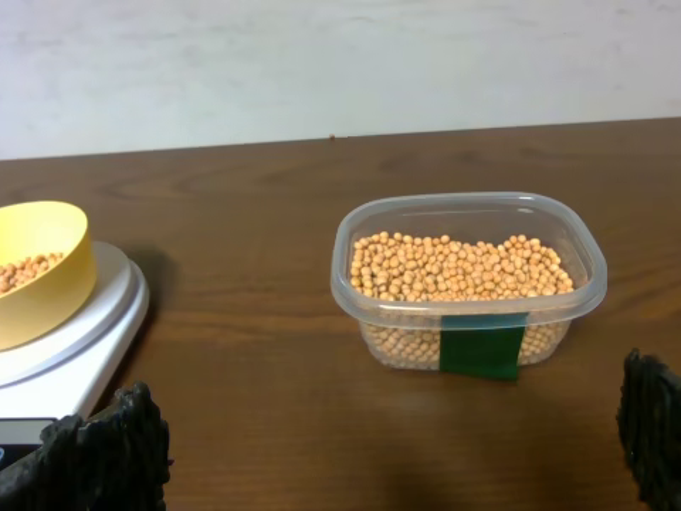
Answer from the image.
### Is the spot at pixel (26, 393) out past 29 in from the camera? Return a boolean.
false

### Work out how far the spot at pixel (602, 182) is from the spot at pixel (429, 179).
Looks like 7 in.

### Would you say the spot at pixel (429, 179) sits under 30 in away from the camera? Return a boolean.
true

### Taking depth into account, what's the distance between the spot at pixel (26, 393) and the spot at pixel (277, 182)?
They're about 12 in apart.

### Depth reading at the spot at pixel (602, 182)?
Looks like 18 in.

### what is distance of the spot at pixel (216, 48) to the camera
22 in, roughly.

